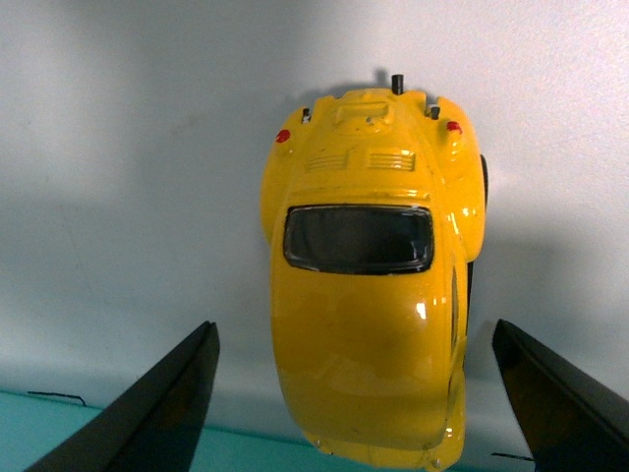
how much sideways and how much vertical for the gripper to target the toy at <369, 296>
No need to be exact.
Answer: 0.00m to the right, 0.03m up
